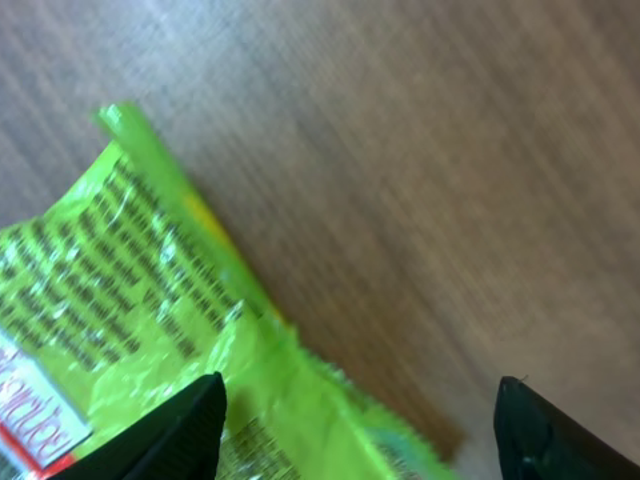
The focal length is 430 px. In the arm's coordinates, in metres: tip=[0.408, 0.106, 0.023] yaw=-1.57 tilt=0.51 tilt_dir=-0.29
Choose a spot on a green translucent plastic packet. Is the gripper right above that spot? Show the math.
Green translucent plastic packet: pixel (104, 304)
Going straight down, the gripper lands at: (342, 362)
Error right in the picture ≈ -0.059 m
Error up in the picture ≈ 0.019 m
Picture right, in the arm's axes = (cos(yaw), sin(yaw)) = (cos(-1.57), sin(-1.57)) = (0.001, -1.000)
Picture up, in the arm's axes = (-sin(yaw), cos(yaw)) = (1.000, 0.001)
Move = error right × picture right + error up × picture up = -0.059 × (0.001, -1.000) + 0.019 × (1.000, 0.001) = (0.019, 0.059) m
New position = tip + move = (0.408, 0.106) + (0.019, 0.059) = (0.427, 0.165) m
Distance to move = √(0.019² + 0.059²) = 0.062 m
Lined up (within 0.02 m)? 0.062 ≥ 0.02, so no
